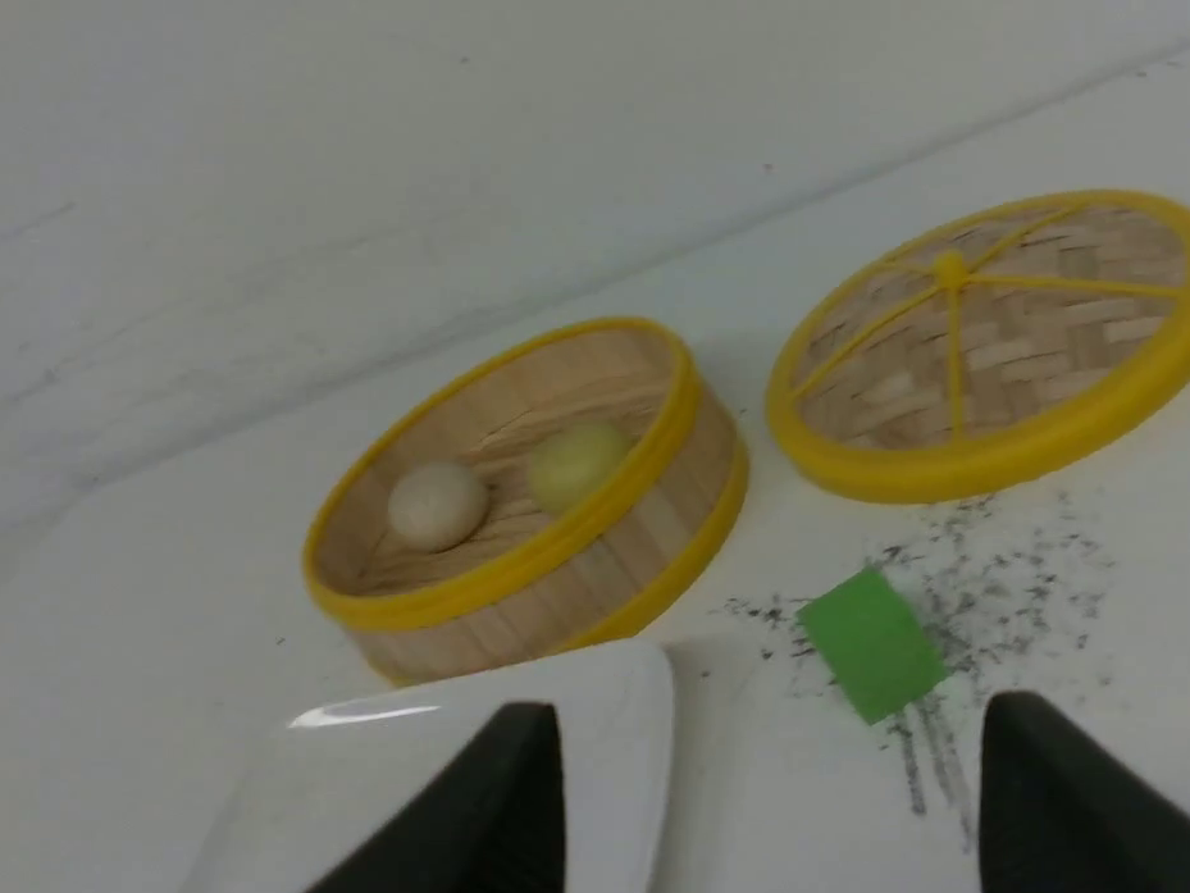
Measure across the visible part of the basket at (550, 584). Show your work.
Physical size ~ 20.0 cm
Edges: (349, 633), (714, 398)
Size in the image = sqrt((714 - 349)**2 + (633 - 398)**2) = 434 px
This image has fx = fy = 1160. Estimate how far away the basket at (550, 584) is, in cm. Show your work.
Depth = focal length * physical size / size in the image = 1160 * 20.0 / 434 = 53.5 cm
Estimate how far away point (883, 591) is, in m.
0.408
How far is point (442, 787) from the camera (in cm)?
9.6
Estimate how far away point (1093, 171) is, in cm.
64.8
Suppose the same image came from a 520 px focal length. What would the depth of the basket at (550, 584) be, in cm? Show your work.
Depth = focal length * physical size / size in the image = 520 * 20.0 / 434 = 24.0 cm
